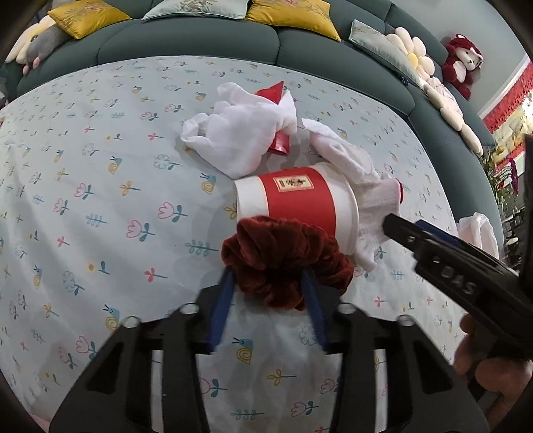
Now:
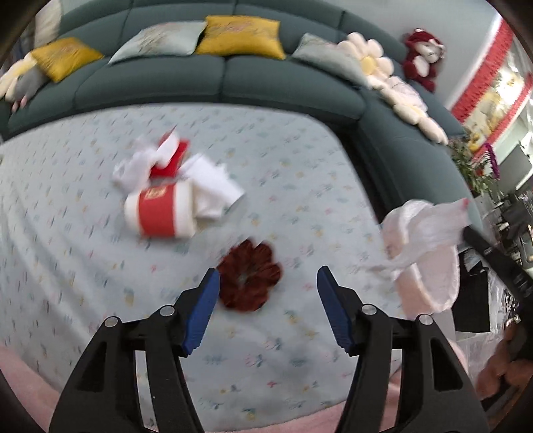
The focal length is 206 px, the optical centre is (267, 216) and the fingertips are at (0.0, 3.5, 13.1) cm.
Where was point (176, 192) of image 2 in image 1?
[328, 181]
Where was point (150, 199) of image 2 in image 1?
[290, 190]
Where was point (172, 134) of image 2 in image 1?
[288, 93]
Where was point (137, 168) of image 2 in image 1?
[241, 130]
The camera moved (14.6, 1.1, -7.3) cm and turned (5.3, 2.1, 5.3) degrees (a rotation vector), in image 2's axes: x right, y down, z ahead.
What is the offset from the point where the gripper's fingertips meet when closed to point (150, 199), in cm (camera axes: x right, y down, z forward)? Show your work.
Match in image 1: (290, 190)
Lens distortion: too large to triangulate
Depth ≈ 21.6 cm
Right of the camera ≈ -13.9 cm
Down from the camera ≈ -2.1 cm
Offset = (right, down, depth) − fingertips = (-13.9, -2.1, 21.6) − (0.0, 3.5, 13.1) = (-13.9, -5.6, 8.5) cm
Between the fingers? no
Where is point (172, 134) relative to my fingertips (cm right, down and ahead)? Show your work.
Match in image 1: (288, 93)
Lens distortion: too large to triangulate
Depth ≈ 27.3 cm
Right of the camera ≈ -14.5 cm
Down from the camera ≈ -12.6 cm
Offset = (right, down, depth) − fingertips = (-14.5, -12.6, 27.3) − (0.0, 3.5, 13.1) = (-14.5, -16.1, 14.2) cm
Between the fingers? no
